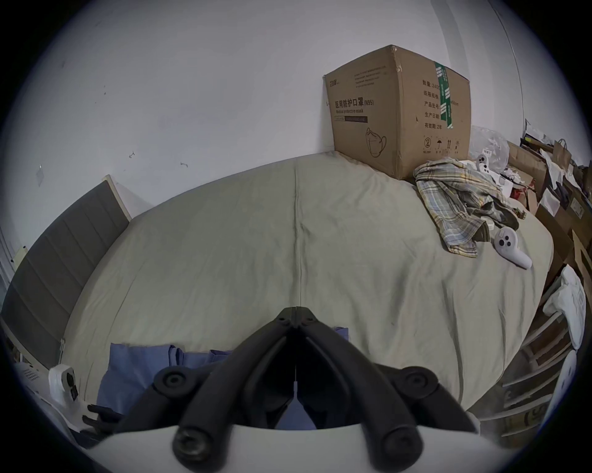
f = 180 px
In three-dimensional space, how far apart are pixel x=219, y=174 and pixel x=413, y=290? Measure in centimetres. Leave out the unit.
107.2

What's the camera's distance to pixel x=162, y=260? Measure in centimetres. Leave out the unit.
40.4

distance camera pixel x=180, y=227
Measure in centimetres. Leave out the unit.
54.1

